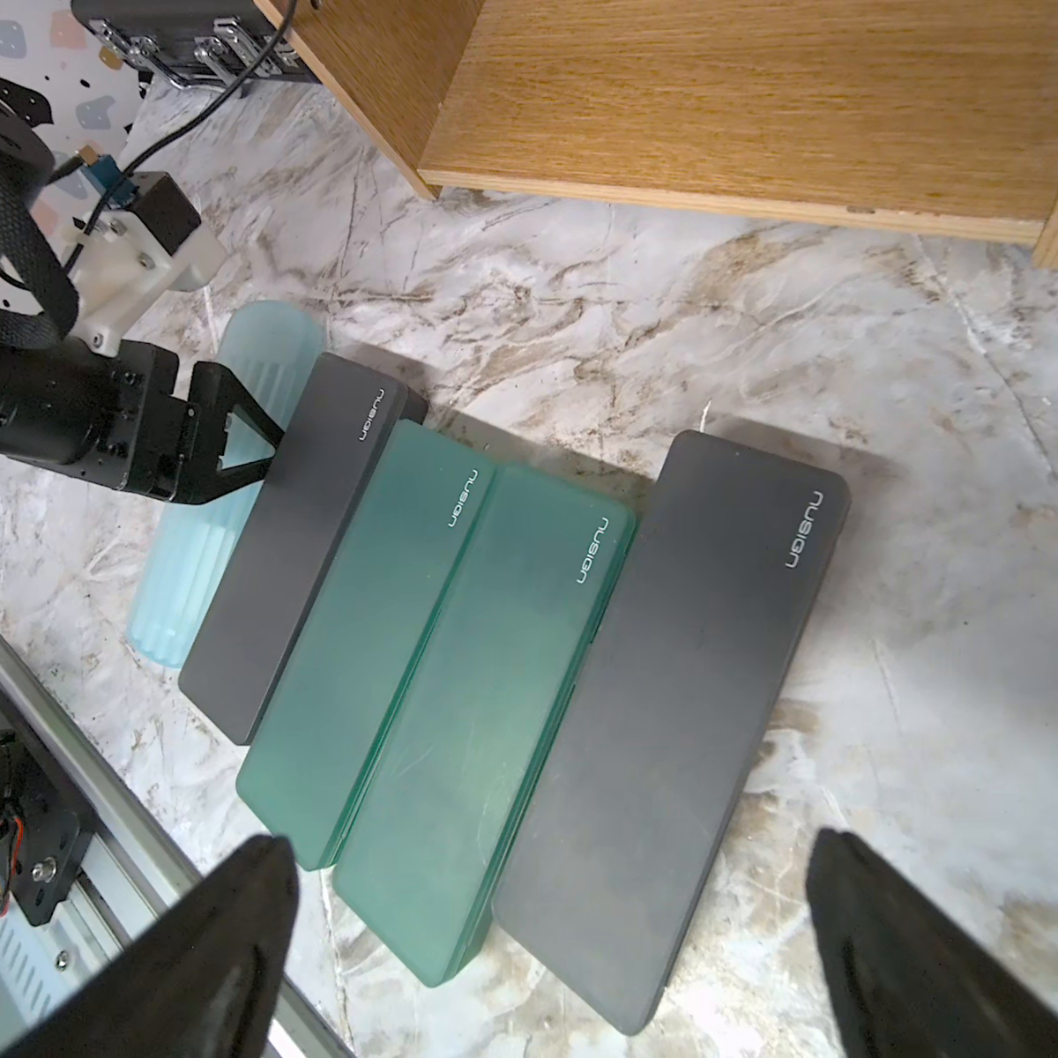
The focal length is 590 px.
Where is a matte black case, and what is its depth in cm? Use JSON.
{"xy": [688, 659], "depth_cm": 21.8}
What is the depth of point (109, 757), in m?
0.385
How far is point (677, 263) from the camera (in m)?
0.284
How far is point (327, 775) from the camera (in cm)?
27.6
